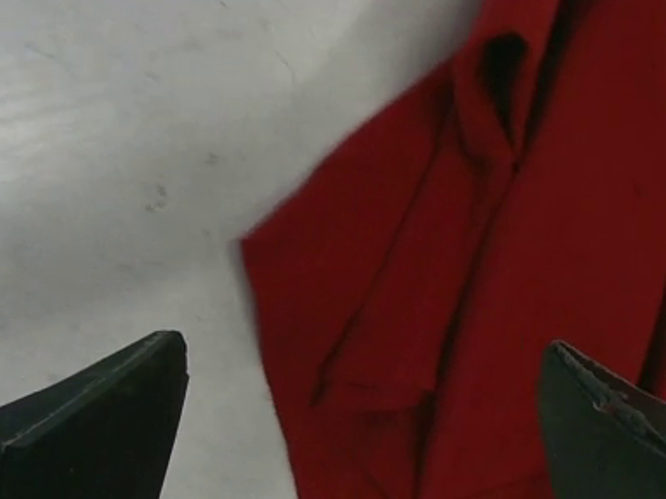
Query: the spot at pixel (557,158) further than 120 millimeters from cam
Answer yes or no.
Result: yes
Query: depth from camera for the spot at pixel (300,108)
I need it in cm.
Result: About 28.1 centimeters from the camera.
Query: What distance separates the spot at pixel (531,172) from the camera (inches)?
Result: The camera is 11.0 inches from the spot at pixel (531,172).
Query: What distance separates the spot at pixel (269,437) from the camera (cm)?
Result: About 28.5 centimeters from the camera.
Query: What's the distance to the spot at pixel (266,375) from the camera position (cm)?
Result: Maybe 28.2 centimeters.
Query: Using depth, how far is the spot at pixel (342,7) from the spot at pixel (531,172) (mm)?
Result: 104 millimeters
